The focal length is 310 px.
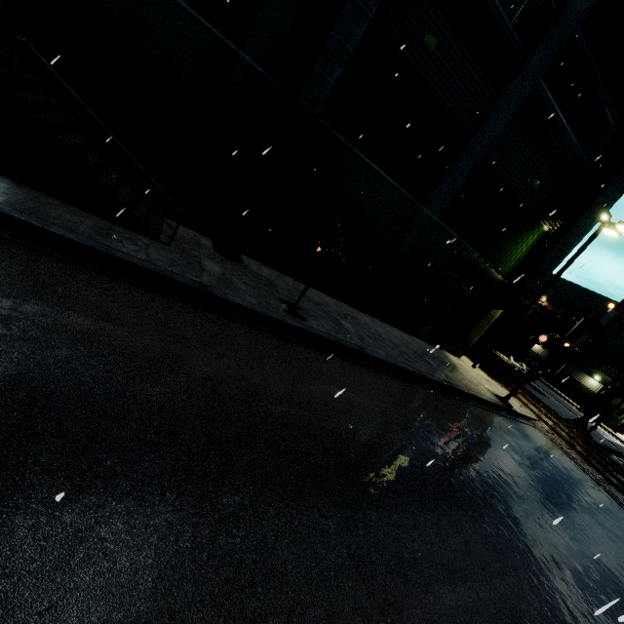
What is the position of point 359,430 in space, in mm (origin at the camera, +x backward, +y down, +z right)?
(-6199, 2354, 940)

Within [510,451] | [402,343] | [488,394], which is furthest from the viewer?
[488,394]

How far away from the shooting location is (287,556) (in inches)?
131

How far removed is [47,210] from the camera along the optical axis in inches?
236

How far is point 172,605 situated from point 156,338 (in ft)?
11.5

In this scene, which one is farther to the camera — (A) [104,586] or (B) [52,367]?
(B) [52,367]

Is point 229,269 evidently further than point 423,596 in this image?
Yes

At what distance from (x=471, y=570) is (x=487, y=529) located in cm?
143

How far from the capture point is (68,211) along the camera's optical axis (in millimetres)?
6457

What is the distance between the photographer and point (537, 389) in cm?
2909

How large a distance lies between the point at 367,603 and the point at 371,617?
0.40 feet

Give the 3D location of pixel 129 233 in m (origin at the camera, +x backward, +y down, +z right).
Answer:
(-7.20, -1.81, -4.22)

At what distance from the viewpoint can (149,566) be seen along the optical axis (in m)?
2.60

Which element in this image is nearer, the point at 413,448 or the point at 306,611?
the point at 306,611

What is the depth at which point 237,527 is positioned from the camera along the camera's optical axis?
3275mm

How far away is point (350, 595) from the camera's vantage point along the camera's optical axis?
3352 mm

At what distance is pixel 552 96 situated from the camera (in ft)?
39.9

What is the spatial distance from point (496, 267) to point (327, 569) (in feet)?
53.5

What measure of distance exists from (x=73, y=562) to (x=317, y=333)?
6.62 meters

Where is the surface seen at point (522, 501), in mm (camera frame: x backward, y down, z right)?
(-7660, 4656, 5159)

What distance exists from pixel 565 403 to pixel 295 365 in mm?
41506

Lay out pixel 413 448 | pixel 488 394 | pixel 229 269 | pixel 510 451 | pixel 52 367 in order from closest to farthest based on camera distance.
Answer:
pixel 52 367, pixel 413 448, pixel 229 269, pixel 510 451, pixel 488 394

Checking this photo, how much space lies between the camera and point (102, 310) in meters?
4.92
